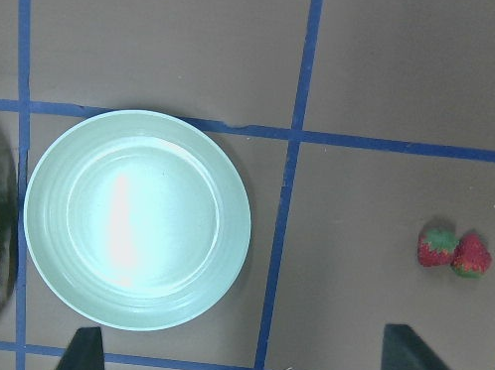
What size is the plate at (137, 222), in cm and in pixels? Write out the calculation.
True size ≈ 19.6 cm
Edge pixels: (24, 220), (249, 220)
Size in pixels = 249 − 24 = 225 px
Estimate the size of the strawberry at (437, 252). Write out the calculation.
True size ≈ 3.1 cm
Edge pixels: (437, 229), (437, 265)
Size in pixels = 265 − 229 = 36 px
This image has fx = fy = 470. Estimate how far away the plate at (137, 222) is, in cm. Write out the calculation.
Distance = focal length × true size ÷ size in pixels = 470 × 19.6 ÷ 225 = 40.9 cm
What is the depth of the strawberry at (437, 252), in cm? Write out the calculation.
Distance = focal length × true size ÷ size in pixels = 470 × 3.1 ÷ 36 = 40.5 cm
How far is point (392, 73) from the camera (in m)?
0.392
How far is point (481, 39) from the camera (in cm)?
38.3
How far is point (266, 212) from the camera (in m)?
0.425
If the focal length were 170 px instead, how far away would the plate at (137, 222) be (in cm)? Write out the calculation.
Distance = focal length × true size ÷ size in pixels = 170 × 19.6 ÷ 225 = 14.8 cm
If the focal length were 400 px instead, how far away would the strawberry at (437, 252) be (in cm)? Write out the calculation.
Distance = focal length × true size ÷ size in pixels = 400 × 3.1 ÷ 36 = 34.4 cm
